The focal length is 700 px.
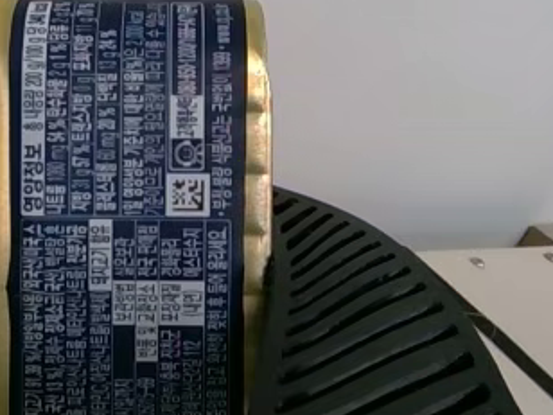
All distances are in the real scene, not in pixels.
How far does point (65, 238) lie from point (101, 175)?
0.035 ft

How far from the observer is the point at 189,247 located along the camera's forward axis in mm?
103

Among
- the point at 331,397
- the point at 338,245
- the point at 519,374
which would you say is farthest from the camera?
the point at 519,374

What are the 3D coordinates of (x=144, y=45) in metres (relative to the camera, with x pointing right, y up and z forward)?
(-0.019, 0.024, 0.102)

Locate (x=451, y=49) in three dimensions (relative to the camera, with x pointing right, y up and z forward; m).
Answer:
(0.141, 0.129, 0.596)

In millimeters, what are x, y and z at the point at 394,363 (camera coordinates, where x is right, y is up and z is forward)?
(14, -20, 91)

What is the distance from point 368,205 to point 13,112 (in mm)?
585

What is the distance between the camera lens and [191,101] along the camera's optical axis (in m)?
0.103

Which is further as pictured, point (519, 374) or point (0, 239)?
point (519, 374)

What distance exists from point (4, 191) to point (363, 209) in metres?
0.586

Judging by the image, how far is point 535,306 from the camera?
2.197 ft

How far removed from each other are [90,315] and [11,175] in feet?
0.077

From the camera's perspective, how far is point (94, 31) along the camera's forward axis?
10.0cm

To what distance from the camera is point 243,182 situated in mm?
104

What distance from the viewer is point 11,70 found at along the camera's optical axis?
9.7cm

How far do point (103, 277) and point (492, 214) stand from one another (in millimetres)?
751

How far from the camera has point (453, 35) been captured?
585 millimetres

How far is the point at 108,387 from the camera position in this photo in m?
0.102

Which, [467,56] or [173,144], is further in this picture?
[467,56]

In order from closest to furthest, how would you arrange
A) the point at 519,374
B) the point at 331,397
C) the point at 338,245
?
1. the point at 331,397
2. the point at 338,245
3. the point at 519,374

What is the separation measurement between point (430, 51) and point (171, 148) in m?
0.514

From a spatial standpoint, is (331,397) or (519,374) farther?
(519,374)

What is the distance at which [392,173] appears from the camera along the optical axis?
0.660 meters
